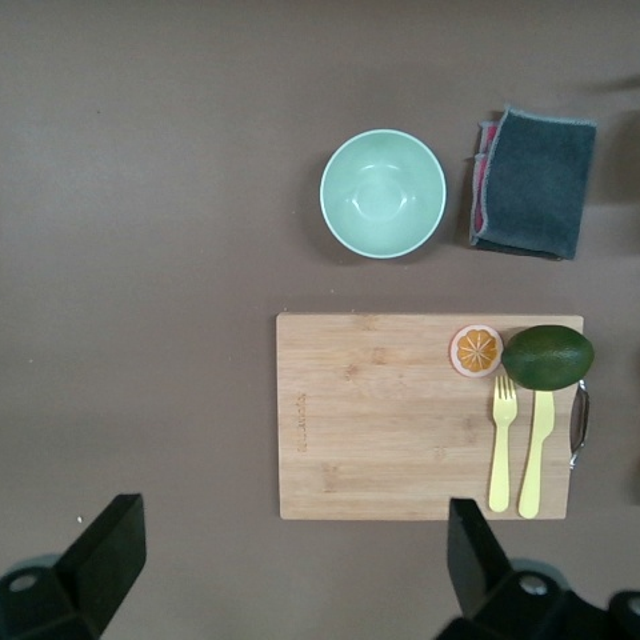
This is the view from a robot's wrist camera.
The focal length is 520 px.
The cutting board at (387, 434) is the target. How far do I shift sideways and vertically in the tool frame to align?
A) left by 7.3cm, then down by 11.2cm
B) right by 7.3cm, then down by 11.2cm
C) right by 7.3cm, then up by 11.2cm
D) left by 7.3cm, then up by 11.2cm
B)
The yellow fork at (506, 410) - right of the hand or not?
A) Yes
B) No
A)
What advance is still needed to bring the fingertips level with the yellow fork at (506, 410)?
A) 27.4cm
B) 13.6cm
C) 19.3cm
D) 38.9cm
D)
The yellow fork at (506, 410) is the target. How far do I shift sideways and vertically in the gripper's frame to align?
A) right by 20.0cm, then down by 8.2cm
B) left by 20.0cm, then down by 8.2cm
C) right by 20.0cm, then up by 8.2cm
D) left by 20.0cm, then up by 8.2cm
A)
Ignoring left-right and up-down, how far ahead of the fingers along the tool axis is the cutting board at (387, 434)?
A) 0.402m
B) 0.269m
A)
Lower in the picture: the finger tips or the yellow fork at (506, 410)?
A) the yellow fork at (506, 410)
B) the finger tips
B)
